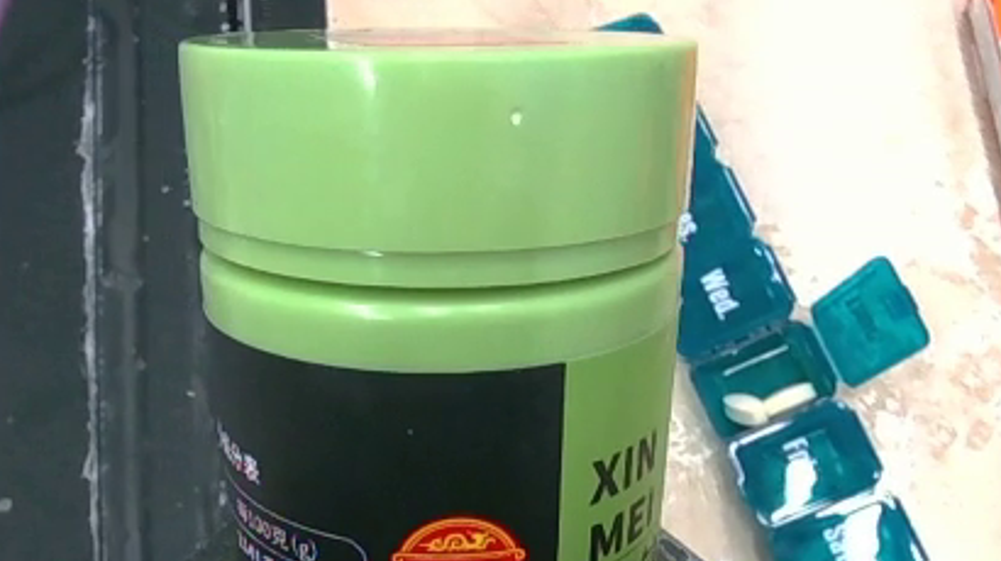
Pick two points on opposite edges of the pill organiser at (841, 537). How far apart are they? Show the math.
Actual size: about 7.1 cm
Edges: (697, 390), (912, 297)
Size in pixels = sqrt((912 - 697)^2 + (390 - 297)^2) = 234 px
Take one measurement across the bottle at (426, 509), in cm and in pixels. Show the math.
Actual size: about 4.4 cm
Edges: (233, 509), (657, 509)
Size in pixels = 657 - 233 = 424 px
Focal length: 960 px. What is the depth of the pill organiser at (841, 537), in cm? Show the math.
Distance from the camera = focal length * actual size / size in pixels = 960 * 7.1 / 234 = 29.1 cm
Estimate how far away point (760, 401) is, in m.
0.302
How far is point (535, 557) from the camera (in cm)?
9.1
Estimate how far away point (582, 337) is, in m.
0.085
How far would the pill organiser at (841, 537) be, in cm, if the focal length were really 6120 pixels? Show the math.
Distance from the camera = focal length * actual size / size in pixels = 6120 * 7.1 / 234 = 185.7 cm
